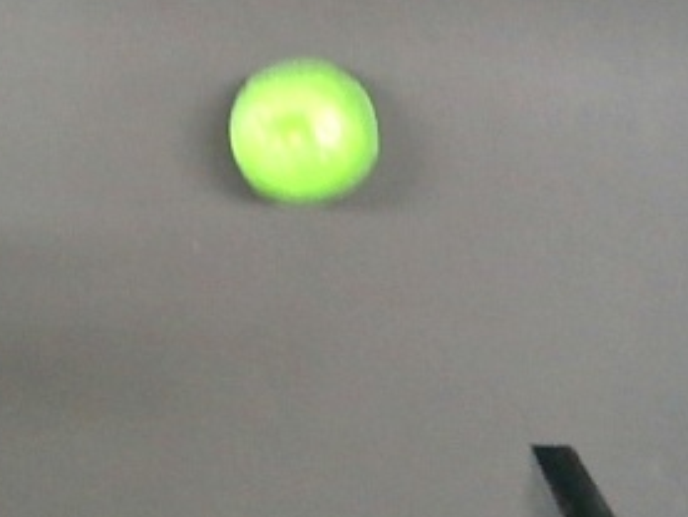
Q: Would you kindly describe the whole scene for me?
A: A glossy, rounded lime-green object rests on a plain grey surface, with soft shadows around it. A dark, narrow piece, probably part of the gripper, enters from the bottom edge toward the right. Nothing else stands out on the surface.
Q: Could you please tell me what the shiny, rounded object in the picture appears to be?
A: It looks like a bright green, roughly ball-shaped item, though I can't be sure exactly what it is.
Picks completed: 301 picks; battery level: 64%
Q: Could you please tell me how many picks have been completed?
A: So far, 301 picks have been completed.
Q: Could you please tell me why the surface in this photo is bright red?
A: The surface is actually a plain grey rather than bright red.
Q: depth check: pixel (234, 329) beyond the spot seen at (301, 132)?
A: Yes
